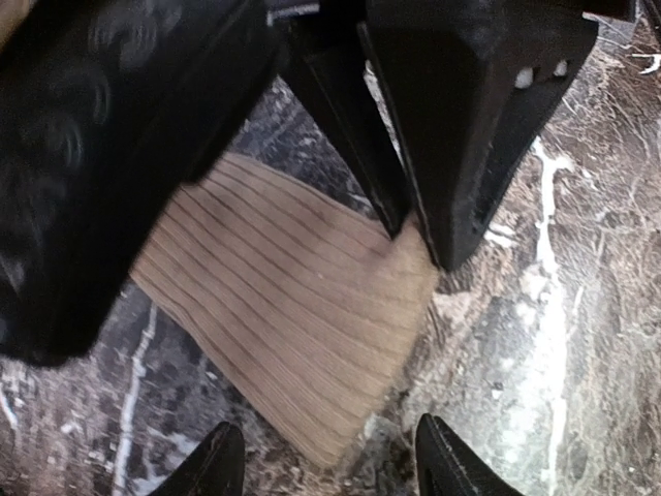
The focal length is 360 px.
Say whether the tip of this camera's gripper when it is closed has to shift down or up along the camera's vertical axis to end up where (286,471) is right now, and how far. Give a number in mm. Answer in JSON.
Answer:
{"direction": "down", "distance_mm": 28}

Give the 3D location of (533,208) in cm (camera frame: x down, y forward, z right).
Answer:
(-1.8, 13.3, 9.1)

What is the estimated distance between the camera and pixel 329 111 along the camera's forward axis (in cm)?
7.5

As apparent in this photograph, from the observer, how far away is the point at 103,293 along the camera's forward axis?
0.103 feet

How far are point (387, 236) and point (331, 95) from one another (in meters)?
0.064

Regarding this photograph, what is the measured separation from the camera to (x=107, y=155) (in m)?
0.025

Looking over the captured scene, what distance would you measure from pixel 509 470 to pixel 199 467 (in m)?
0.102

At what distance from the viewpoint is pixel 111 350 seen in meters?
0.141

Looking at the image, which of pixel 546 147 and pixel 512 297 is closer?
pixel 512 297

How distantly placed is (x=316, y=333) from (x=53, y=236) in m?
0.095

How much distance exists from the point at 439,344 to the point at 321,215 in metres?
0.065

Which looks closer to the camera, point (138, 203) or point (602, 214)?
point (138, 203)

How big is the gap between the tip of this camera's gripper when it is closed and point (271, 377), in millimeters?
31

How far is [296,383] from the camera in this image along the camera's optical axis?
110 mm

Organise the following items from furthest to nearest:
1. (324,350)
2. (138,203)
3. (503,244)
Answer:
(503,244), (324,350), (138,203)

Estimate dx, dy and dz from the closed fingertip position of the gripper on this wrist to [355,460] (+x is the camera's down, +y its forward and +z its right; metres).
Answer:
(0.021, 0.017, 0.010)

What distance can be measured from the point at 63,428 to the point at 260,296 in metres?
0.128

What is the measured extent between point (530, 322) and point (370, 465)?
0.255 feet

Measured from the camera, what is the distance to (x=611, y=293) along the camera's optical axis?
111mm

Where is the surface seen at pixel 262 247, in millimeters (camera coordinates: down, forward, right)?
(-1, 137, -23)

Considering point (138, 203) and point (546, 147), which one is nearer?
point (138, 203)

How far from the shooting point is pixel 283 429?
0.112 meters

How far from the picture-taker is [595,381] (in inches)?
3.93

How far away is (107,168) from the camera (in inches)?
1.02

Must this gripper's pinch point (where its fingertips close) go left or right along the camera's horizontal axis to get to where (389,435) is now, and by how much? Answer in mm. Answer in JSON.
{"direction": "right", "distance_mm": 21}

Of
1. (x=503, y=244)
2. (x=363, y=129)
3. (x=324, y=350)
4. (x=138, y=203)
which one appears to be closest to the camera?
(x=138, y=203)

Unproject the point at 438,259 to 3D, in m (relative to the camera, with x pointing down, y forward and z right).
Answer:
(0.003, 0.096, 0.032)
